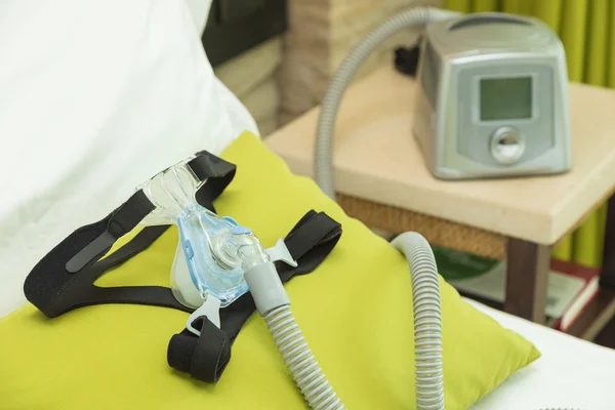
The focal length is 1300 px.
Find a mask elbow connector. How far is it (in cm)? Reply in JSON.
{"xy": [267, 288], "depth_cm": 94.4}
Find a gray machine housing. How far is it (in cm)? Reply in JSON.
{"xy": [462, 95], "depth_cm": 141.5}
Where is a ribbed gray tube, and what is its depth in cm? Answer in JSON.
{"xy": [346, 78], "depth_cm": 153.7}
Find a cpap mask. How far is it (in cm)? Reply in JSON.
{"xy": [205, 245], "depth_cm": 99.9}
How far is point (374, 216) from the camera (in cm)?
152.0
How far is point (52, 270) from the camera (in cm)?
97.9
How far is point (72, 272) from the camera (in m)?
0.98
